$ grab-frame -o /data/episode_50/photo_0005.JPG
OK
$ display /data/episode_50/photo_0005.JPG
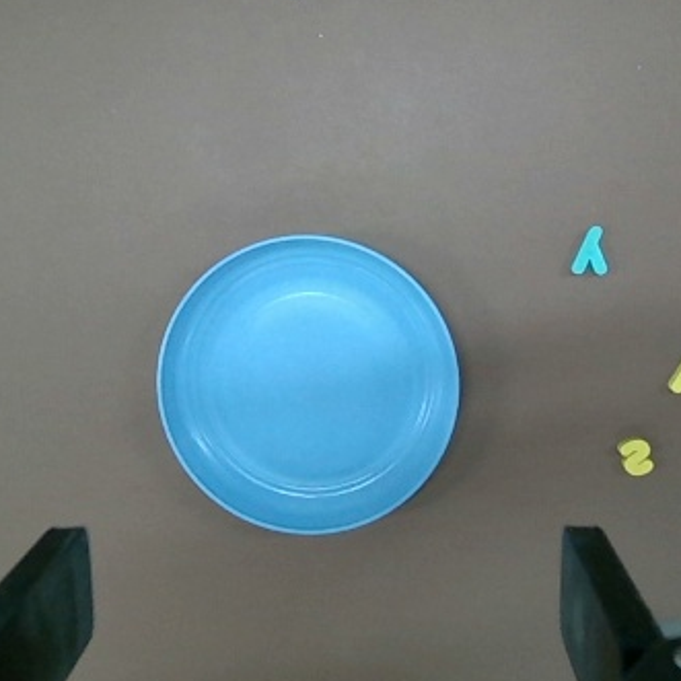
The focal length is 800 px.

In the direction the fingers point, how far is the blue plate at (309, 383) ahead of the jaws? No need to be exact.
37cm
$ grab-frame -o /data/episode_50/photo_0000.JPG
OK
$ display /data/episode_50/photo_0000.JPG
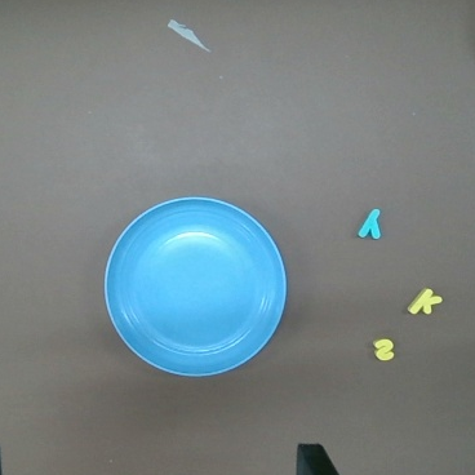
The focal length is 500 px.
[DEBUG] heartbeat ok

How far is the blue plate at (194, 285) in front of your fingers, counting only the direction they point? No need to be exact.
40cm
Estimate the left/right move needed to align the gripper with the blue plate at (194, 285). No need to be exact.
2cm right
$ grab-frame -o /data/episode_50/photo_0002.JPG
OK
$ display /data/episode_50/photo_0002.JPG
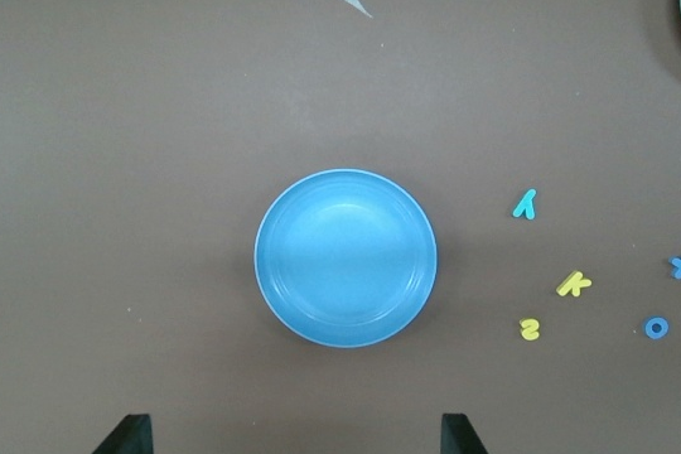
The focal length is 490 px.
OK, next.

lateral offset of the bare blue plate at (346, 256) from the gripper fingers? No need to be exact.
3cm right
